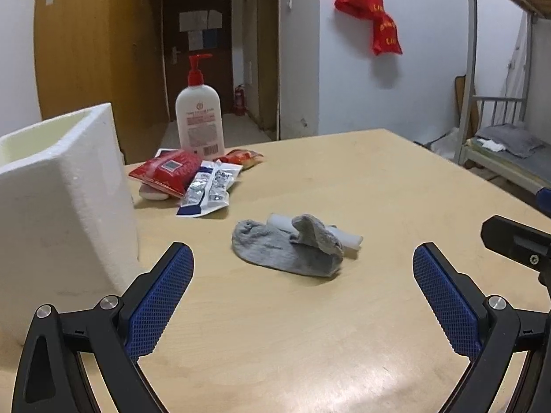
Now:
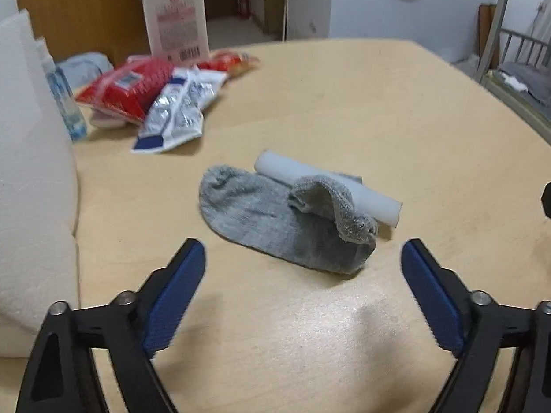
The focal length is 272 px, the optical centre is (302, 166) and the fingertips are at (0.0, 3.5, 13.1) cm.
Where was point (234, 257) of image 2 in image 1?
[256, 272]
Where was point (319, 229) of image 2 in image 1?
[309, 254]
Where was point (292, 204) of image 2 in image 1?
[292, 241]
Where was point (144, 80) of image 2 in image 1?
[182, 167]
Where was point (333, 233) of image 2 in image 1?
[318, 256]
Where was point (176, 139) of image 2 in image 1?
[210, 208]
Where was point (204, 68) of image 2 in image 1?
[224, 162]
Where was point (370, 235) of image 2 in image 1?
[337, 247]
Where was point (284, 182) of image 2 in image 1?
[286, 230]
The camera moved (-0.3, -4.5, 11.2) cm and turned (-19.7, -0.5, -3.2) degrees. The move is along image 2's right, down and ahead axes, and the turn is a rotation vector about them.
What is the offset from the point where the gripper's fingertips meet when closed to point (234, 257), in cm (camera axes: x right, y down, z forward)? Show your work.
In image 1: (256, 272)
Lens distortion: small
With the camera's turn undone = (256, 272) rotated by (19.7, 0.5, 3.2) degrees = (259, 171)
Shift in y = 171 - 257 = -86 px
Pixels from centre = 171 - 166 = 5 px
Depth = (focal length * move down - pixels from centre * move ahead) / shift = (272 * (-4.5) - 5 * 11.2) / (-86) = (-1224 - 56) / (-86) = -1280 / (-86) = 14.9 cm
Right of the camera ≈ -3.9 cm
Down from the camera ≈ 5.3 cm
Offset = (right, down, depth) - fingertips = (-3.9, 5.3, 14.9) - (0.0, 3.5, 13.1) = (-3.9, 1.8, 1.8) cm
Would closing now pinch that exact spot? no
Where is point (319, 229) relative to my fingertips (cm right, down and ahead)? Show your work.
In image 1: (309, 254)
Lens distortion: small
With the camera's turn undone = (309, 254) rotated by (19.7, 0.5, 3.2) degrees = (309, 158)
Shift in y = 158 - 229 = -71 px
Pixels from centre = 158 - 166 = -8 px
Depth = (focal length * move down - pixels from centre * move ahead) / shift = (272 * (-4.5) - (-8) * 11.2) / (-71) = (-1224 - (-89.6)) / (-71) = -1134.4 / (-71) = 16.0 cm
Right of the camera = (x - centre x) * depth / focal length = (319 - 302) * 16.0 / 272 = 1.0 cm
Down from the camera = (y - centre y) * depth / focal length = (229 - 166) * 16.0 / 272 = 3.7 cm
Offset = (right, down, depth) - fingertips = (1.0, 3.7, 16.0) - (0.0, 3.5, 13.1) = (1.0, 0.2, 2.9) cm
Would closing now pinch that exact spot? no
